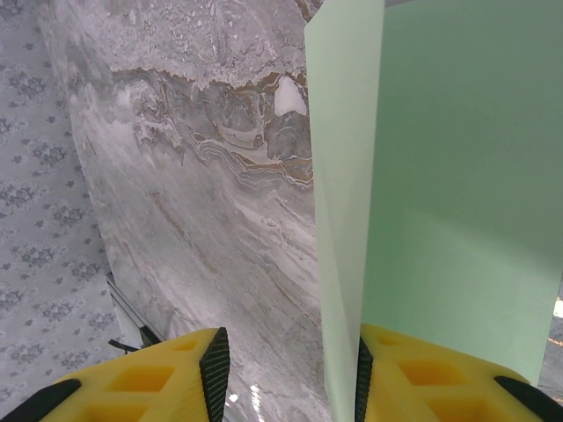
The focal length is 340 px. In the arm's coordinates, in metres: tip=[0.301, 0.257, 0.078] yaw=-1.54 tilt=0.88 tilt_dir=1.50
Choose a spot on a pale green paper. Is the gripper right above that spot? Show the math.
Pale green paper: pixel (343, 34)
Where the gripper would land: (415, 261)
Offset right in the picture ≈ -0.035 m
Offset up in the picture ≈ 0.082 m
Picture right, in the arm's axes = (cos(yaw), sin(yaw)) = (cos(-1.54), sin(-1.54)) = (0.031, -1.000)
Picture up, in the arm's axes = (-sin(yaw), cos(yaw)) = (1.000, 0.031)
Move = offset right × picture right + offset up × picture up = -0.035 × (0.031, -1.000) + 0.082 × (1.000, 0.031) = (0.081, 0.038) m
New position = tip + move = (0.301, 0.257) + (0.081, 0.038) = (0.382, 0.295) m
Distance to move = √(0.081² + 0.038²) = 0.089 m
Lined up (within 0.02 m)? 0.089 ≥ 0.02, so no
